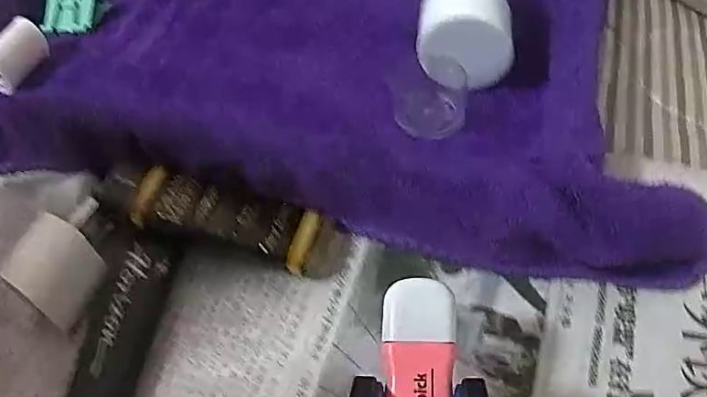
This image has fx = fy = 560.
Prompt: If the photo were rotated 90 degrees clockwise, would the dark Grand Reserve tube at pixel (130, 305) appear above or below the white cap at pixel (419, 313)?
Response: Above.

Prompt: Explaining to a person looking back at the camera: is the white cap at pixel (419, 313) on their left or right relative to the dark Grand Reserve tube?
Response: Left.

